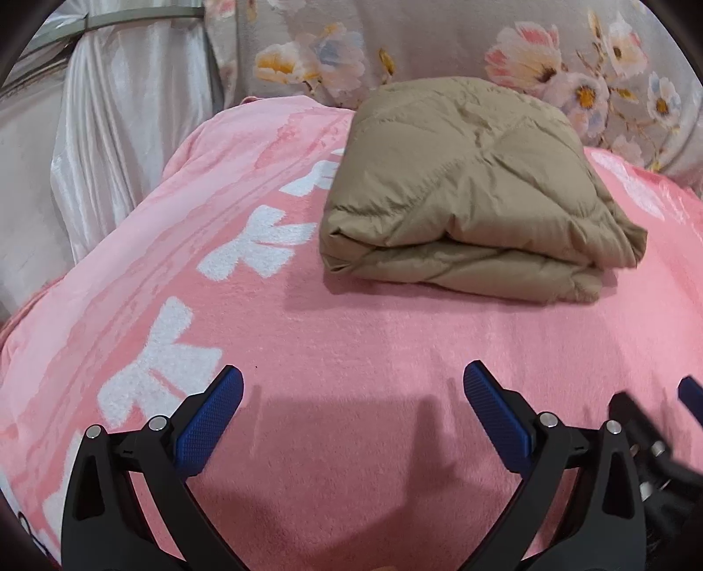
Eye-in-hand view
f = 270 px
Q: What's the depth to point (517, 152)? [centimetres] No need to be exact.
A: The camera is 14 cm from point (517, 152).
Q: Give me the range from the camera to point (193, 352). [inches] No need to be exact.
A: Point (193, 352) sits about 6 in away.
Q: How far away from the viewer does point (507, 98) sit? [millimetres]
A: 204 mm from the camera.
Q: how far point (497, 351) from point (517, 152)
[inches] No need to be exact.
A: ~5 in
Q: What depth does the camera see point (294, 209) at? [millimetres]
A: About 285 mm.
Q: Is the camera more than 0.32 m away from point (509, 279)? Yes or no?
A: no
